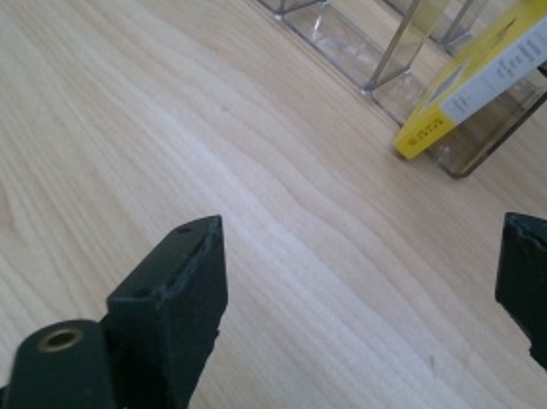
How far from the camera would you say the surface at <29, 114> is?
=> 20.9 centimetres
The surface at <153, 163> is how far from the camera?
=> 20.9 centimetres
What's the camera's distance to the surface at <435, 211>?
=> 22.7 centimetres
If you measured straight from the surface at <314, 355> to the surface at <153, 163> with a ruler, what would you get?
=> 11.6 centimetres
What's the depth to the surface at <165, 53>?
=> 24.8 centimetres
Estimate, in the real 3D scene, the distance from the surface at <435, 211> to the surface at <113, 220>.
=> 16.3 centimetres
